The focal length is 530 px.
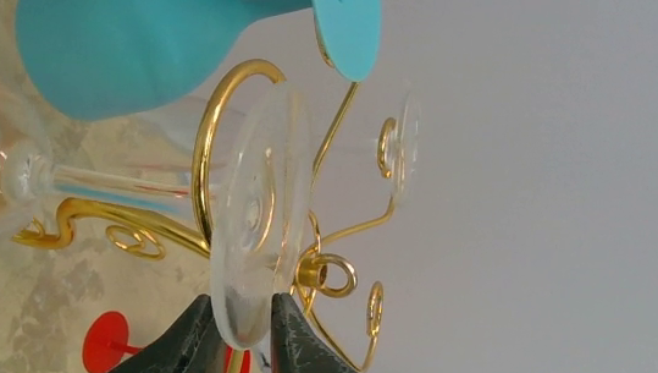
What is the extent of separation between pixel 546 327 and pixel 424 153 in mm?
317

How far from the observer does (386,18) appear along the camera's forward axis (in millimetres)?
476

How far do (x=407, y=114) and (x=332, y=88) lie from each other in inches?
3.11

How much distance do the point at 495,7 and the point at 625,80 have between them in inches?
4.85

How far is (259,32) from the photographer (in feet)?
1.717

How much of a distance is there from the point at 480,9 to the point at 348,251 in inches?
14.48

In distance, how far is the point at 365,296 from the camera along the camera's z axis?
77.9 centimetres

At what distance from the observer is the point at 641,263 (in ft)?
1.926

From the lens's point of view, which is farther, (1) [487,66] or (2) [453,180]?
(2) [453,180]

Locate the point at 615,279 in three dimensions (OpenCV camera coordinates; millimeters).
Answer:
(319, 105, 614)

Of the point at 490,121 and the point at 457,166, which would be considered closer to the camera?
the point at 490,121

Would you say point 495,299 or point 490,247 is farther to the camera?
point 495,299

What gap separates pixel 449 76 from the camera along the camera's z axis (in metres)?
0.496

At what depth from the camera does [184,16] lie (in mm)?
242

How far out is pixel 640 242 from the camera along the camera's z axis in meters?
0.569

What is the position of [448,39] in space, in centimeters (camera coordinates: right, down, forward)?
(10.1, -12.6, 47.2)

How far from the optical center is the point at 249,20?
246 mm

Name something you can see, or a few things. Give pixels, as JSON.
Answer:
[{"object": "gold wire wine glass rack", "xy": [202, 162]}]
